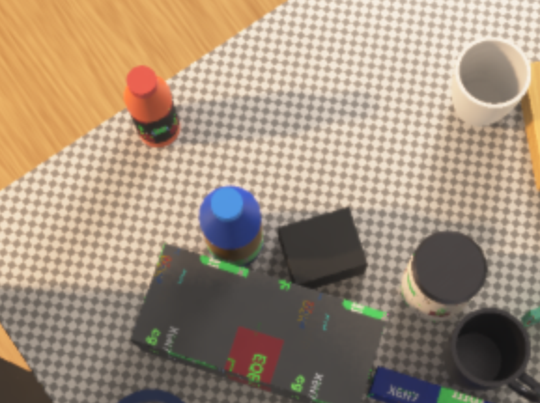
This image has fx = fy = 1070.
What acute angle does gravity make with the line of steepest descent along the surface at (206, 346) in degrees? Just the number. 90
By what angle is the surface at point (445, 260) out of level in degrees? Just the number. 0
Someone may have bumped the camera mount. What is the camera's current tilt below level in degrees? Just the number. 74
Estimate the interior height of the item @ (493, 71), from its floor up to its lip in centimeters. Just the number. 9
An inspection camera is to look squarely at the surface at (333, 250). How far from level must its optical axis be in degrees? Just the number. 90
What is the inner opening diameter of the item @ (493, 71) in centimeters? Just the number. 7
